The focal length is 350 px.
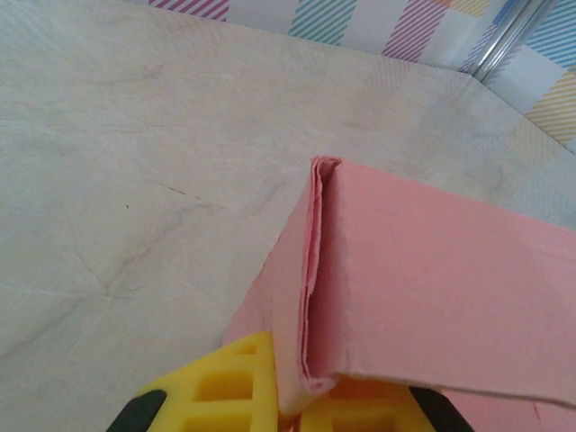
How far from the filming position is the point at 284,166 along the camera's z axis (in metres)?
0.240

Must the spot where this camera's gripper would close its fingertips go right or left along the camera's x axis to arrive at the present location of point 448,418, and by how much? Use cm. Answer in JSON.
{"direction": "right", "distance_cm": 2.5}

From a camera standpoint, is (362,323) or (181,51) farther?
(181,51)

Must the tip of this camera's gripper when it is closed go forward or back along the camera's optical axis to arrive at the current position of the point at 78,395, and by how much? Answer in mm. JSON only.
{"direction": "forward", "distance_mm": 21}

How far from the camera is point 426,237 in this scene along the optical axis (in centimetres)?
6.0

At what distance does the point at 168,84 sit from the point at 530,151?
1.479 ft

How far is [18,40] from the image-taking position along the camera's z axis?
232 millimetres

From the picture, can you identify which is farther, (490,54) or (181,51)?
(490,54)

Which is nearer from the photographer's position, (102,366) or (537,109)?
(102,366)

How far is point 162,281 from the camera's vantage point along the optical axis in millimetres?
151

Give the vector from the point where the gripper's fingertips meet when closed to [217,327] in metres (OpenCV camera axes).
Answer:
(-0.028, 0.010, 0.053)

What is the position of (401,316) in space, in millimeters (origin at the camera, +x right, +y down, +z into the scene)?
(16, 14, 48)

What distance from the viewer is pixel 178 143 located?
21.7 centimetres

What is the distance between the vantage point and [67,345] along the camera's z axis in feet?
0.400

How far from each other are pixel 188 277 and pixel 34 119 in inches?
4.96

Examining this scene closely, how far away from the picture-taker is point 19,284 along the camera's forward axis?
0.130m

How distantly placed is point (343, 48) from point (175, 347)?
0.453 meters

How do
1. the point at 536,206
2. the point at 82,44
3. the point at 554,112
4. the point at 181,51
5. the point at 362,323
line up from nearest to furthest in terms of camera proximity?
1. the point at 362,323
2. the point at 82,44
3. the point at 181,51
4. the point at 536,206
5. the point at 554,112

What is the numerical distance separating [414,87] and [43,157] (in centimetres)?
43.8

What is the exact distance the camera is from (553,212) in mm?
348

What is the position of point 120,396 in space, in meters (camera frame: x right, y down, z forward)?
(-0.054, 0.060, 0.117)

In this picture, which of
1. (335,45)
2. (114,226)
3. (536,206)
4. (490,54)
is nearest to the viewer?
(114,226)

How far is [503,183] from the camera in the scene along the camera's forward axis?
0.354 m

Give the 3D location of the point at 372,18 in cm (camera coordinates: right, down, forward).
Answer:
(12.7, -28.2, 49.7)

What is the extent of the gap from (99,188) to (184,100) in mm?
107

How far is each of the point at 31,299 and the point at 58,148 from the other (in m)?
0.088

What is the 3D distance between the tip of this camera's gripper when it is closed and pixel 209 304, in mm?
67
